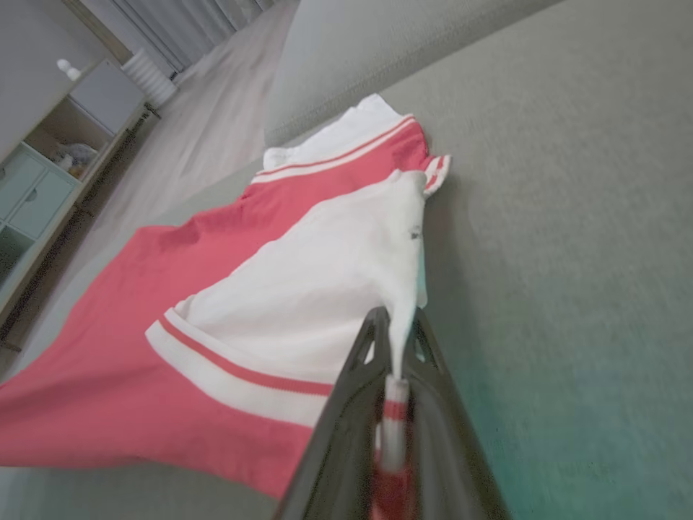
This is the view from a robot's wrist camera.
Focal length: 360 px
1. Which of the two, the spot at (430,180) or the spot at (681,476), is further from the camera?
The spot at (430,180).
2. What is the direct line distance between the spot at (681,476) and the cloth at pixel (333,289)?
139 mm.
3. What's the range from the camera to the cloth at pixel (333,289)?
151 mm.
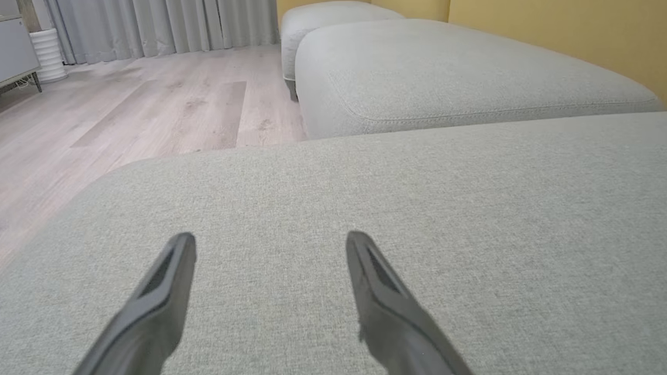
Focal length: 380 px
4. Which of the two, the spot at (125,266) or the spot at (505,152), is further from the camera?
The spot at (505,152).
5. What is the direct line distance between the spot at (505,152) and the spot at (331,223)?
200 mm.
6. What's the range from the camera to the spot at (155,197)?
349 mm.
